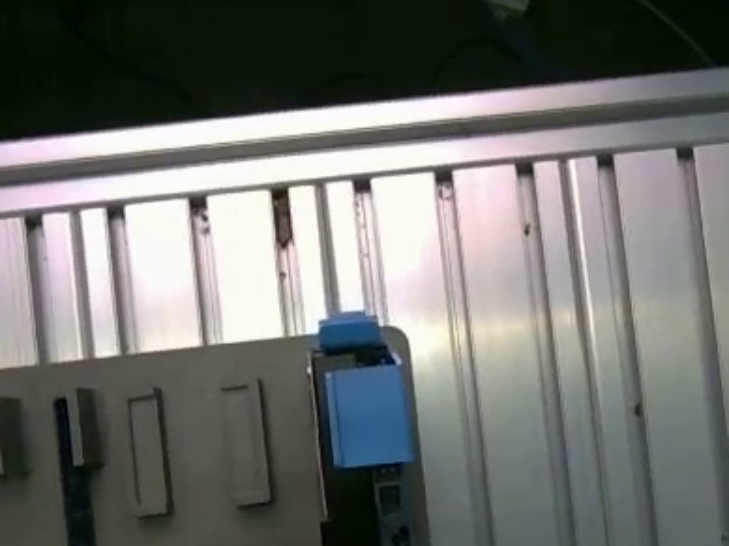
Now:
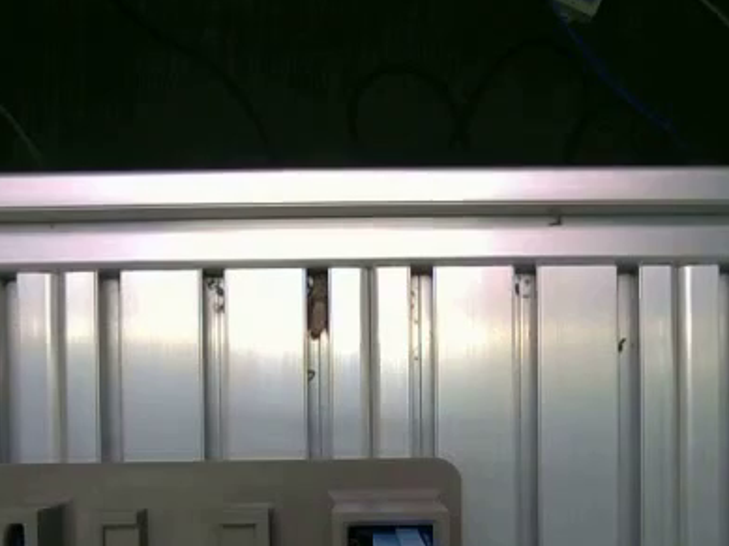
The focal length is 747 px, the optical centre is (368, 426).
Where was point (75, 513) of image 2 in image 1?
[104, 397]
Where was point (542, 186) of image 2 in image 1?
[450, 110]
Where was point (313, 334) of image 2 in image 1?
[282, 243]
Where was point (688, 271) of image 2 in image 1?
[572, 164]
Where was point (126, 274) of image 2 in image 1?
[129, 208]
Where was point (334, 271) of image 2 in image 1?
[293, 190]
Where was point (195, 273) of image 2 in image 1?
[183, 202]
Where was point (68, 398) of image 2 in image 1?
[91, 310]
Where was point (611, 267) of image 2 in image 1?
[511, 166]
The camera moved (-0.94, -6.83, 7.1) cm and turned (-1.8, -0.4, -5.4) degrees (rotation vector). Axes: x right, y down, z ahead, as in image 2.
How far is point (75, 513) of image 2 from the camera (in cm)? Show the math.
In image 1: (104, 397)
Lens distortion: small
With the camera's turn undone = (104, 397) rotated by (1.8, 0.4, 5.4) degrees = (114, 349)
Shift in y = 349 - 513 = -164 px
Pixels from centre = 349 - 426 = -77 px
Depth = (focal length * move down - pixels from centre * move ahead) / shift = (747 * (-6.83) - (-77) * 7.1) / (-164) = (-5102.01 - (-546.7)) / (-164) = -4555.31 / (-164) = 27.8 cm
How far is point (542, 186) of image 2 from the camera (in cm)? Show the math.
In image 1: (450, 110)
Lens distortion: small
With the camera's turn undone = (450, 110) rotated by (1.8, 0.4, 5.4) degrees = (487, 91)
Shift in y = 91 - 186 = -95 px
Pixels from centre = 91 - 426 = -335 px
Depth = (focal length * move down - pixels from centre * move ahead) / shift = (747 * (-6.83) - (-335) * 7.1) / (-95) = (-5102.01 - (-2378.5)) / (-95) = -2723.51 / (-95) = 28.7 cm
